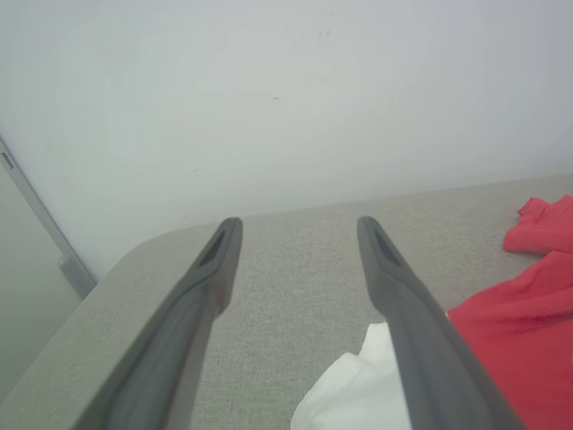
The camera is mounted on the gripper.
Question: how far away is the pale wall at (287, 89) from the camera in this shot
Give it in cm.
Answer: 54.8 centimeters

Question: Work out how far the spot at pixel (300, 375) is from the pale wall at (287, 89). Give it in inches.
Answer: 18.9 inches

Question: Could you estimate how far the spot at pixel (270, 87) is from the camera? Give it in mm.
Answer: 549 millimeters

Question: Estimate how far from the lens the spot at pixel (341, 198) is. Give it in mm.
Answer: 654 millimeters

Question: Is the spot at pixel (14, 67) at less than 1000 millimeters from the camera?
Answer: yes

